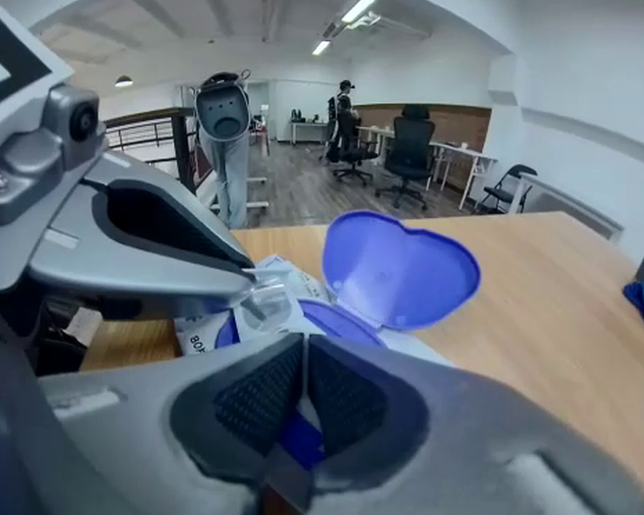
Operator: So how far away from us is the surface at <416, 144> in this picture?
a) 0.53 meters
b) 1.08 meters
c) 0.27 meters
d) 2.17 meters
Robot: d
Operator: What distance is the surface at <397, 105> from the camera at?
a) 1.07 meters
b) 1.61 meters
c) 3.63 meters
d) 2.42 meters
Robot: c
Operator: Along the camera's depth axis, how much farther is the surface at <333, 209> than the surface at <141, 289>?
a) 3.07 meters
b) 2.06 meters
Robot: b
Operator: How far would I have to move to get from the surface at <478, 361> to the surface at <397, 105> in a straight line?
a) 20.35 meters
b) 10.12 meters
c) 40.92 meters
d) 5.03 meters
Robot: d
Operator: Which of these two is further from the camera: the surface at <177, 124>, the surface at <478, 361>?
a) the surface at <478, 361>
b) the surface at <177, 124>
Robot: b
